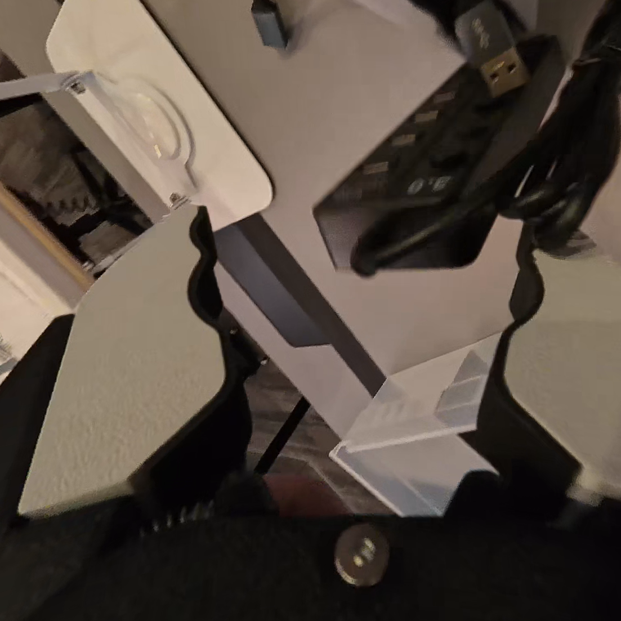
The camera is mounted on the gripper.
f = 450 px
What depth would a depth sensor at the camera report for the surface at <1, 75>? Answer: About 209.2 centimeters.
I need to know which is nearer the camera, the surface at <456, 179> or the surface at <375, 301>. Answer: The surface at <456, 179>.
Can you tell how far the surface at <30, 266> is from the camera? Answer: About 30.1 centimeters.
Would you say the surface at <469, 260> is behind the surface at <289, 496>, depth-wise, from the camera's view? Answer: No.
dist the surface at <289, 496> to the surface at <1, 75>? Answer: About 263.8 centimeters.
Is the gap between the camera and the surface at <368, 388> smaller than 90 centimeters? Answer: Yes.
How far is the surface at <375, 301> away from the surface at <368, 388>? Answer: About 16.0 centimeters.
